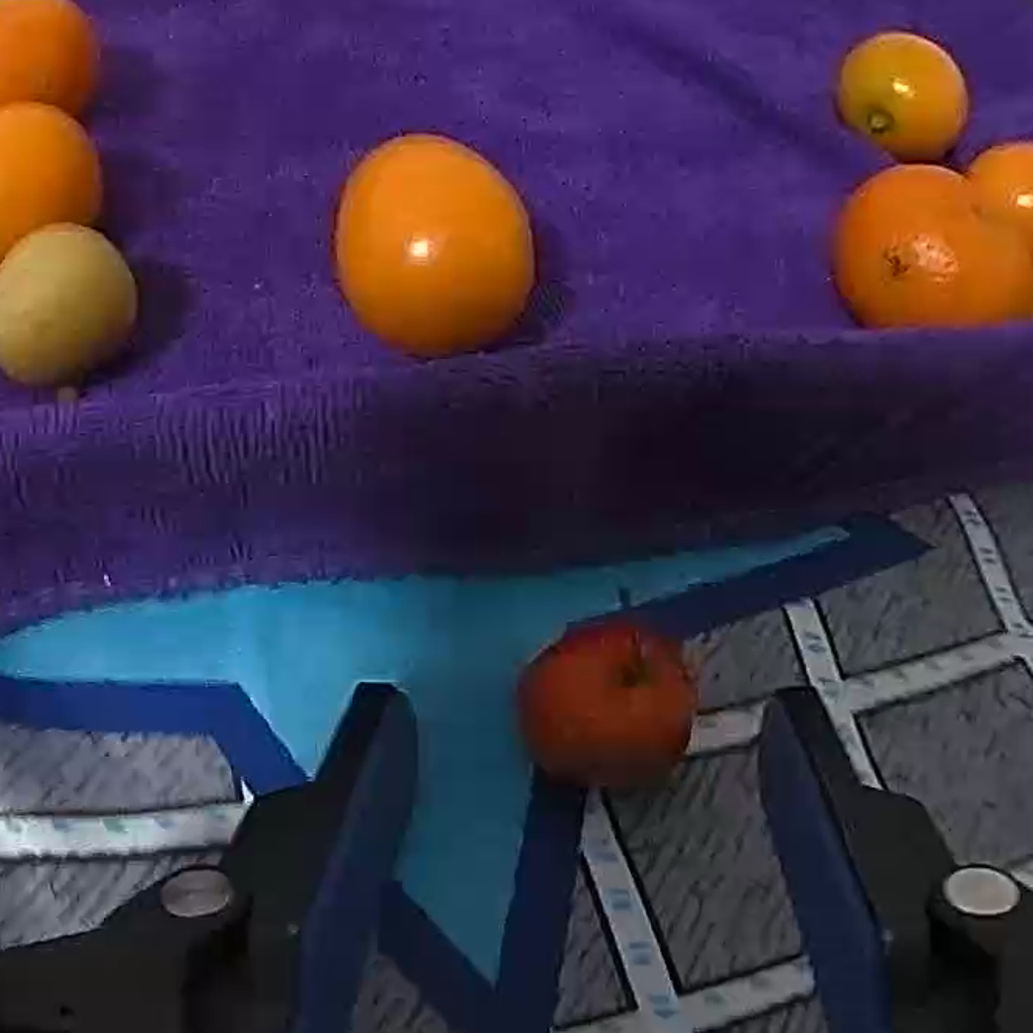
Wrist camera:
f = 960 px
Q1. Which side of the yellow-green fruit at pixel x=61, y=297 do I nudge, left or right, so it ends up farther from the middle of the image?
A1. right

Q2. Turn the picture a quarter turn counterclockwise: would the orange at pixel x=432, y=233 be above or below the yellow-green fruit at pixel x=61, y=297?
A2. above

